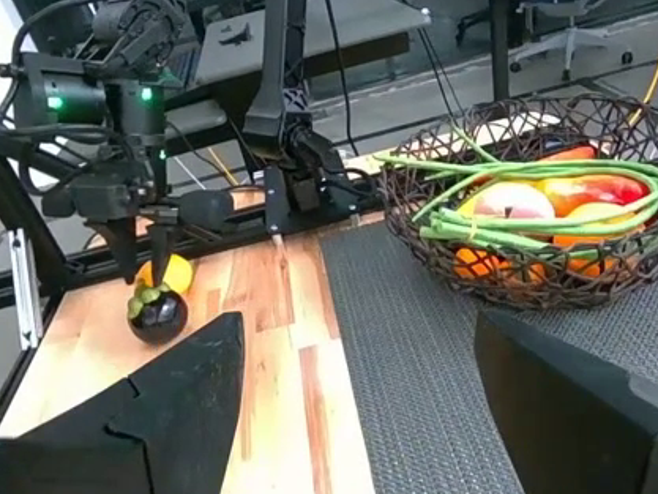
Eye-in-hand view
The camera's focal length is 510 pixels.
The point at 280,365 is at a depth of 50.2 centimetres.
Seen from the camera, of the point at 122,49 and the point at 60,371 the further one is the point at 60,371.
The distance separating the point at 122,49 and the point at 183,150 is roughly 55.6 centimetres.
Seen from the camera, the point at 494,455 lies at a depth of 37.6 centimetres.
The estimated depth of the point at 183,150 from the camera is 100.1 centimetres.
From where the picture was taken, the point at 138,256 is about 54.1 centimetres away.
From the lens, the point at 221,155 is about 104.3 centimetres away.
